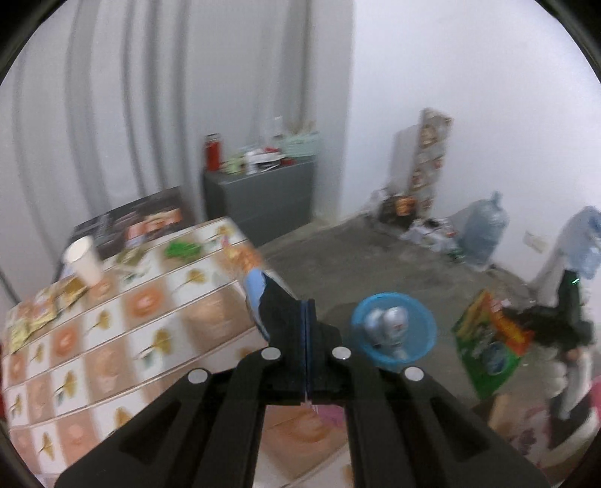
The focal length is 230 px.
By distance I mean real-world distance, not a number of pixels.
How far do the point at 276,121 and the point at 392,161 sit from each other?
93.9cm

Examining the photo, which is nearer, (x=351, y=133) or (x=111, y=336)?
(x=111, y=336)

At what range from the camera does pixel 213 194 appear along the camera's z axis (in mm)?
1061

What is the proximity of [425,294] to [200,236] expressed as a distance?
1.00 metres

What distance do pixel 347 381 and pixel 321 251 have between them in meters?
1.16

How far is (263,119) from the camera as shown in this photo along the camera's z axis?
121.8cm

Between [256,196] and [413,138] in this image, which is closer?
[256,196]

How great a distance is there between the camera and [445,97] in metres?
1.02

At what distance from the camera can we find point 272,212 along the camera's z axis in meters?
1.20

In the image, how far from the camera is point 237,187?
98.1 centimetres

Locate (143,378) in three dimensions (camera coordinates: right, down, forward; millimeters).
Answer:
(-212, 170, 224)

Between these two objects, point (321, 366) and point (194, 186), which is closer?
point (321, 366)

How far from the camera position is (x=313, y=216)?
152.2 cm

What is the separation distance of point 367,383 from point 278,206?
46.45 inches

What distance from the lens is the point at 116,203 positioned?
0.78 m

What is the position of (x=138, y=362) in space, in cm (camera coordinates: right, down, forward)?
(-23.0, 15.5, 24.2)

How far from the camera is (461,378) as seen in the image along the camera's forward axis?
628 millimetres

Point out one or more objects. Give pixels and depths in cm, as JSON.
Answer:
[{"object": "grey cabinet", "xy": [263, 199], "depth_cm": 111.4}, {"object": "counter", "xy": [112, 329], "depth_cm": 27.3}, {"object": "floor", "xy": [376, 262], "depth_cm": 117.1}]
